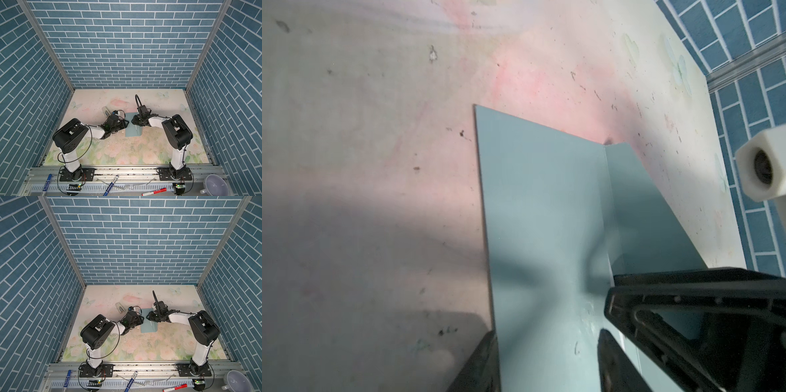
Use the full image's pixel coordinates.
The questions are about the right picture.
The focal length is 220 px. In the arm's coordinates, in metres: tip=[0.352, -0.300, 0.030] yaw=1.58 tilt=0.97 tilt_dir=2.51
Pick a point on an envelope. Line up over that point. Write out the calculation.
Envelope: pixel (539, 200)
Where the gripper would land: (520, 333)
Gap right in the image ~ 0.011 m
Gap up in the image ~ 0.064 m
Image right, in the arm's axes = (cos(yaw), sin(yaw)) = (cos(1.58), sin(1.58)) = (-0.009, 1.000)
Image up, in the arm's axes = (-sin(yaw), cos(yaw)) = (-1.000, -0.009)
Move = gap right * image right + gap up * image up = 0.011 * (-0.009, 1.000) + 0.064 * (-1.000, -0.009) = (-0.064, 0.010) m
New position = tip + move = (0.352, -0.300) + (-0.064, 0.010) = (0.288, -0.290) m
Length of the move = sqrt((-0.064)**2 + 0.010**2) = 0.065 m
Lined up to begin with (within 0.02 m)? 0.065 >= 0.02, so no
